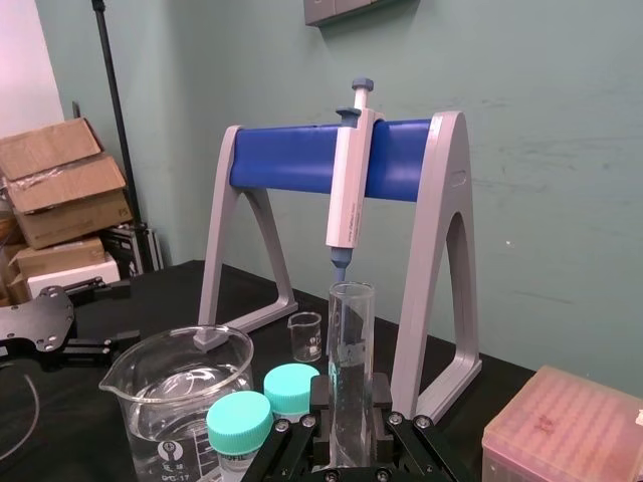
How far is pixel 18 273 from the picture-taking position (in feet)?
5.358

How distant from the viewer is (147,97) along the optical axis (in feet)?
4.913

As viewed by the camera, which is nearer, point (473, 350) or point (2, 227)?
point (473, 350)

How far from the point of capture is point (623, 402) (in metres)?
0.302

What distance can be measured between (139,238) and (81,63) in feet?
4.221

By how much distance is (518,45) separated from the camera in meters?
0.606

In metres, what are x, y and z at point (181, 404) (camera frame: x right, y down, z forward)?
(-0.086, 0.094, 0.235)

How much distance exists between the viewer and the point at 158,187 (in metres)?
1.622

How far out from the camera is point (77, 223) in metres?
1.667

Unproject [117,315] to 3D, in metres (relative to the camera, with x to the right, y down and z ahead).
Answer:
(-0.335, 0.110, 0.631)

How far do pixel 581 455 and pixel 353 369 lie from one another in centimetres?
21.5

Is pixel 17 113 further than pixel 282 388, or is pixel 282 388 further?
pixel 17 113

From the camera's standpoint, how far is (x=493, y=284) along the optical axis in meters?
0.729

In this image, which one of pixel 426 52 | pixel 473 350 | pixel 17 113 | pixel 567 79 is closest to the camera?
pixel 473 350

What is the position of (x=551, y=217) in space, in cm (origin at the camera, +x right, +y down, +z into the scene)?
(36.4, -4.8, 63.4)

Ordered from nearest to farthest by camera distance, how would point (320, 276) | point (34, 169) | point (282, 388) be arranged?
point (282, 388), point (320, 276), point (34, 169)

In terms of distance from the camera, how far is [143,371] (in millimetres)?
282

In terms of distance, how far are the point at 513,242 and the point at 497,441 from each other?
0.482m

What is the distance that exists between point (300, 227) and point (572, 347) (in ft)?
2.159

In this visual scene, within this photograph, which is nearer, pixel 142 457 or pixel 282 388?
pixel 282 388

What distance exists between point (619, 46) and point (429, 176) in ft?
1.439

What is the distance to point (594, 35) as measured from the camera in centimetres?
54.2

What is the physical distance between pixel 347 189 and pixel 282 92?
74.5 cm
